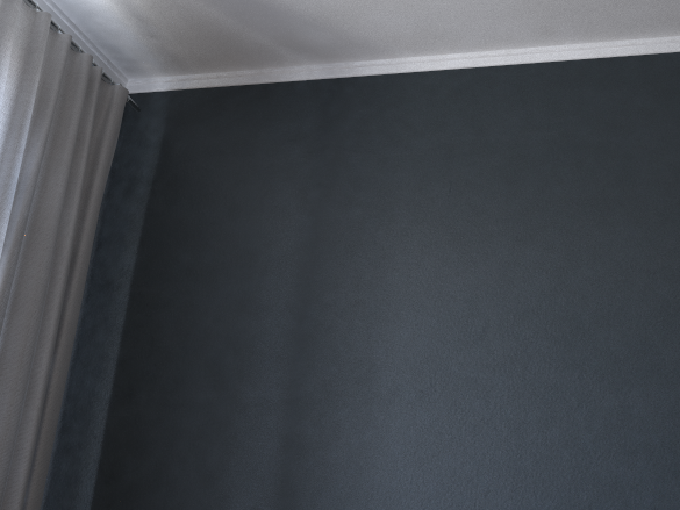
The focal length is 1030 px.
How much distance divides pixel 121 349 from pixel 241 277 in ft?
1.64

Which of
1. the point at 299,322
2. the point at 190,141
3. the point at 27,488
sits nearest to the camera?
the point at 27,488

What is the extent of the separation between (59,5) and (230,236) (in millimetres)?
1023

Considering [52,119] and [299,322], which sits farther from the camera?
[299,322]

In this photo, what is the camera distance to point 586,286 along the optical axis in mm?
3305

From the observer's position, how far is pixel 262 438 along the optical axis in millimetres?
3469

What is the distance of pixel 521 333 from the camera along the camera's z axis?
3318 mm

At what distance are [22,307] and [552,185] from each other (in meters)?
1.75

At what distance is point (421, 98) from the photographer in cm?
376

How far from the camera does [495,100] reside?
366 centimetres

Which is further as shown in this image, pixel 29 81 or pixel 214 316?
pixel 214 316

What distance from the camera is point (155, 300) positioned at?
379cm

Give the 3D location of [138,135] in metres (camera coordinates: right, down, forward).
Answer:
(-0.79, -0.47, 4.09)

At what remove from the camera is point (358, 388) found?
343 centimetres

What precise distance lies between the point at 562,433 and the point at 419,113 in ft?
4.19

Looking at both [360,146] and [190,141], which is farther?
[190,141]

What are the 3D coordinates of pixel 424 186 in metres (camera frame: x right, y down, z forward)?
(0.30, -0.24, 3.62)

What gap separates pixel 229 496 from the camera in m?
3.43

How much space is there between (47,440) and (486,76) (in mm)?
1935

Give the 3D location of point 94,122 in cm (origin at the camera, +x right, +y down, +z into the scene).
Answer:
(-86, -47, 369)

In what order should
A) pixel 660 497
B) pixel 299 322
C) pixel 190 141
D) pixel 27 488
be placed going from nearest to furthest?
1. pixel 660 497
2. pixel 27 488
3. pixel 299 322
4. pixel 190 141

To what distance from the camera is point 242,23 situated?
146 inches

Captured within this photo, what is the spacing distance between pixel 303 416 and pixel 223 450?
29cm
